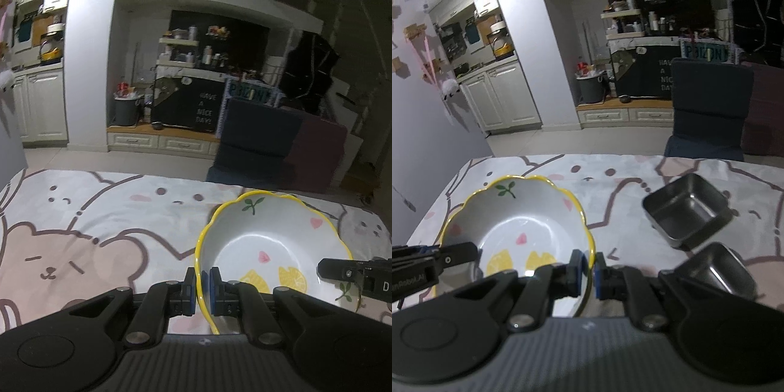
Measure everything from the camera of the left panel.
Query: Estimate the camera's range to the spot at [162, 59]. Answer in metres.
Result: Looks like 1.665 metres.
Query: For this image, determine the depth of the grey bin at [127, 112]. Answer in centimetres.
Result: 188.6 centimetres from the camera.
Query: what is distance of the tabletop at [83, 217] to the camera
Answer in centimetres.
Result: 42.6 centimetres from the camera.
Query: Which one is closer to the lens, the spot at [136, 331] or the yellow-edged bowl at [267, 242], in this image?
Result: Looks like the spot at [136, 331].
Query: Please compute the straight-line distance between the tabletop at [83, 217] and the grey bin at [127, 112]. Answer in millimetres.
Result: Close to 1713 millimetres.
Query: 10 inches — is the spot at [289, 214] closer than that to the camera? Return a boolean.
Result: true
